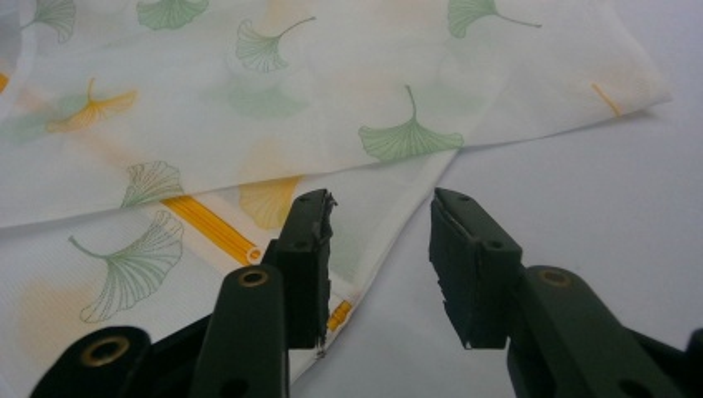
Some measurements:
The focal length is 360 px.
How far apart are the cloth located at column 251, row 100 and point column 143, row 98 in real space, point to point in millimeters?
Answer:
72 mm
Tell me how far it is between point column 25, row 320 and point column 508, row 52. Answer in millimeters.
Answer:
303 mm
What's the distance from my viewpoint to the cloth located at column 251, row 100 in millimeters?
Answer:
229 mm
